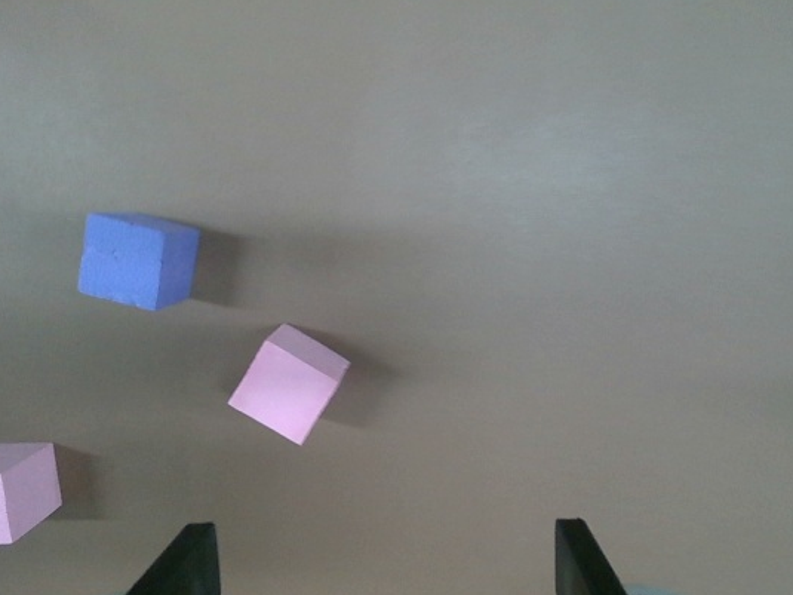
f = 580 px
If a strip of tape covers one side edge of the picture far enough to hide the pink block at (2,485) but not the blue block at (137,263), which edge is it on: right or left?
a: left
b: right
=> a
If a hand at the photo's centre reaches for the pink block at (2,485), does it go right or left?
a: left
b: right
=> a
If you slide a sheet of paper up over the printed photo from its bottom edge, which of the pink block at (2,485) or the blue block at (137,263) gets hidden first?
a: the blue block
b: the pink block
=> b
